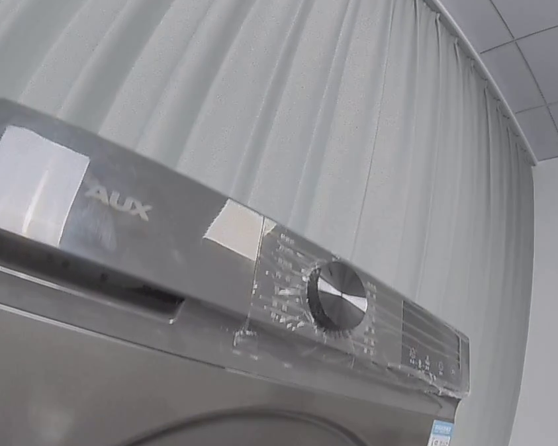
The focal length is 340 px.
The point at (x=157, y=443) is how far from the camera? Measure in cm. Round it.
It's 20 cm away.
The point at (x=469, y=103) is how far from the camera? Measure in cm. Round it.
It's 202 cm away.
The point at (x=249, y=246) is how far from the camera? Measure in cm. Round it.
It's 26 cm away.
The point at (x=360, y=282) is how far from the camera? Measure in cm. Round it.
It's 31 cm away.
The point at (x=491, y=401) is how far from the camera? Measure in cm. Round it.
It's 161 cm away.
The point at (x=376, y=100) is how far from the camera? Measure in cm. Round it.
It's 135 cm away.
